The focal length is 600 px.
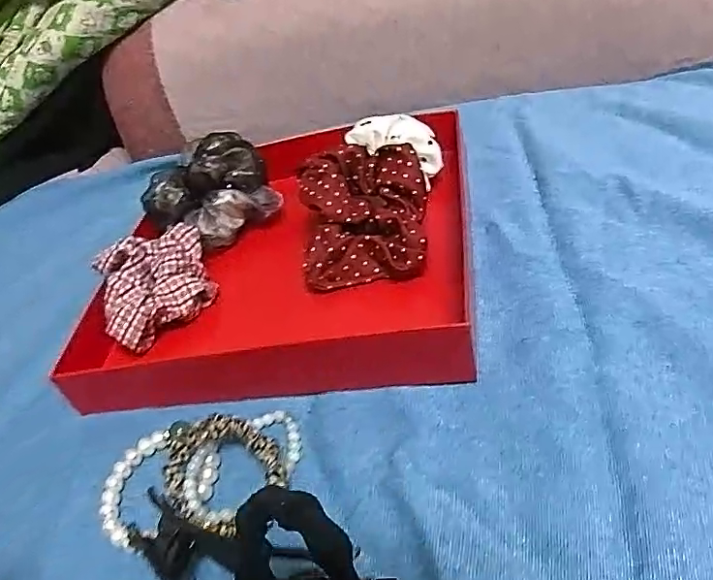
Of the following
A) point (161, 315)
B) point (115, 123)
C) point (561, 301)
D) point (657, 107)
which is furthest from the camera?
point (115, 123)

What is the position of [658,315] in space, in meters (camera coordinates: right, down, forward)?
(0.151, 0.006, 0.274)

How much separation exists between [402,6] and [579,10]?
0.555 ft

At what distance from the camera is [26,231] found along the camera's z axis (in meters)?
0.59

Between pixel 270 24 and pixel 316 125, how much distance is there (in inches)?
4.66

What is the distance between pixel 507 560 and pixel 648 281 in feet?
0.57

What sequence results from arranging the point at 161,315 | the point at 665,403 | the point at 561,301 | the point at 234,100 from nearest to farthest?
the point at 665,403 < the point at 561,301 < the point at 161,315 < the point at 234,100

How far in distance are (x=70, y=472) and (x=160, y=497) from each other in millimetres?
85

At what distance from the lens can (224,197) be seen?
1.345 feet

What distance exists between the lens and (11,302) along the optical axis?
474mm

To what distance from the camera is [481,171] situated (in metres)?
0.42

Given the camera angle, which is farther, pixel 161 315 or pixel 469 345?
pixel 161 315

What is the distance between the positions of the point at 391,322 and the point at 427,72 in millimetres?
346

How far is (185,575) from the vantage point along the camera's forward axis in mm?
221

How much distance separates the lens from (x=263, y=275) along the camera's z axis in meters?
0.38

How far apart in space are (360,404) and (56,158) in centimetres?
61.1

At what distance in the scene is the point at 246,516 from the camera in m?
0.13

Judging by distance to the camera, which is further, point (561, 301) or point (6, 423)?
point (6, 423)

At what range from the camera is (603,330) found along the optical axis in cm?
27.7

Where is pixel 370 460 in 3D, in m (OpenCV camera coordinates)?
(0.006, 0.074, 0.252)

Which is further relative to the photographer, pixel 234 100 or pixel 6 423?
pixel 234 100

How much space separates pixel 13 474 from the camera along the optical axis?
303 millimetres

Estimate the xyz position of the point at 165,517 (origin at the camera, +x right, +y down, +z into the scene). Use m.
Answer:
(-0.083, 0.095, 0.232)
